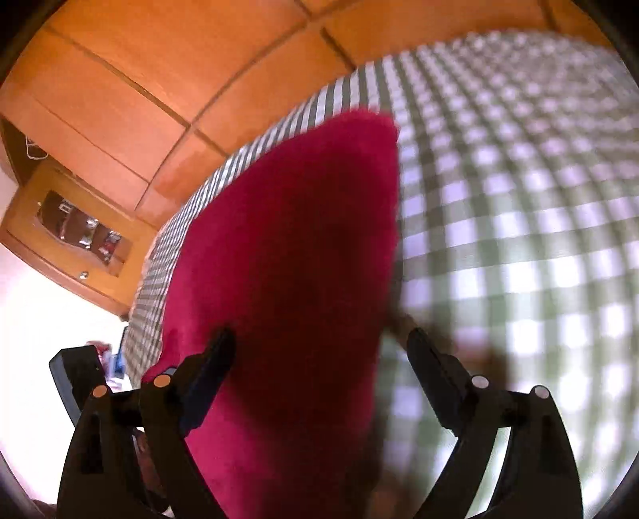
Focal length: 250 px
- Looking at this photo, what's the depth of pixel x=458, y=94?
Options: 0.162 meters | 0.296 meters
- 0.162 meters
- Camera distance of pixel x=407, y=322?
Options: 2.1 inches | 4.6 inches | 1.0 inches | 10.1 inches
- 4.6 inches
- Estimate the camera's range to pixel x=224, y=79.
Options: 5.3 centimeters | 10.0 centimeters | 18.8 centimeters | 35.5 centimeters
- 35.5 centimeters
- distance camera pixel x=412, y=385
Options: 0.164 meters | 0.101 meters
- 0.101 meters
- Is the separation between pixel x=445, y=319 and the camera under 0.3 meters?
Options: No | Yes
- Yes
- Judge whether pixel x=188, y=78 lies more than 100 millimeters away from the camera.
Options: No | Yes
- Yes
